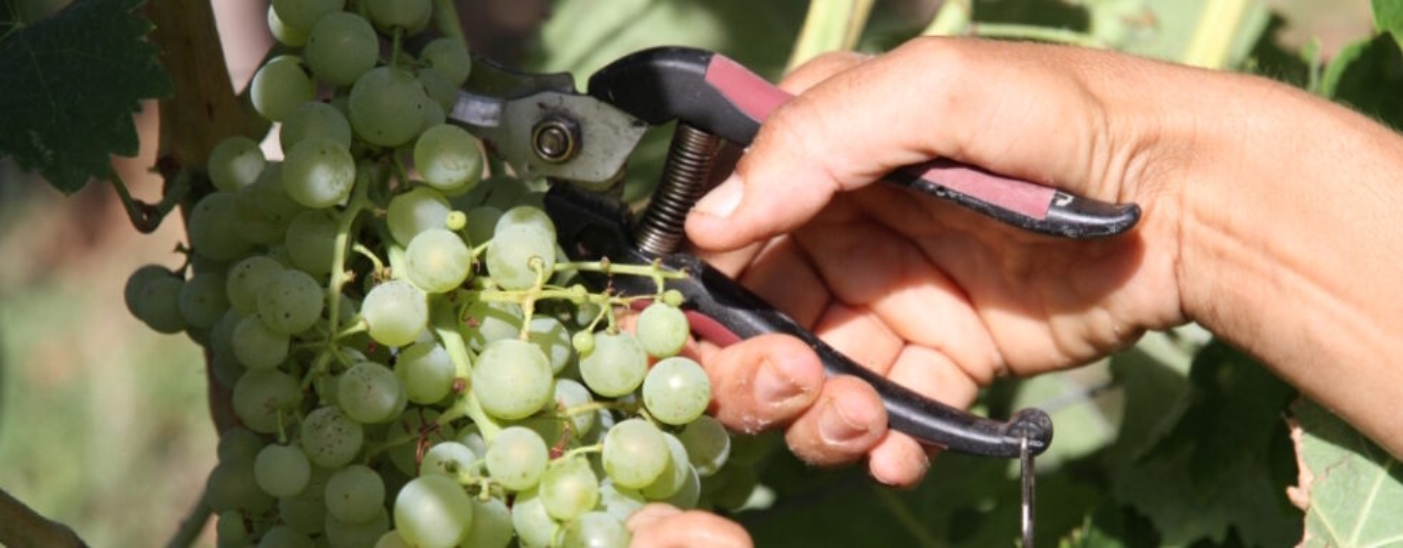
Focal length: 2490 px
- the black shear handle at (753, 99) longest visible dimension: 13.0 cm
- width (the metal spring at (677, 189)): 1.1 cm
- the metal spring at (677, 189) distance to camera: 60.2 cm
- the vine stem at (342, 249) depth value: 53.6 cm
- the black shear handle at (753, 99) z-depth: 58.5 cm
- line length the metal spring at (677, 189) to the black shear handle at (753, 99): 3.2 cm
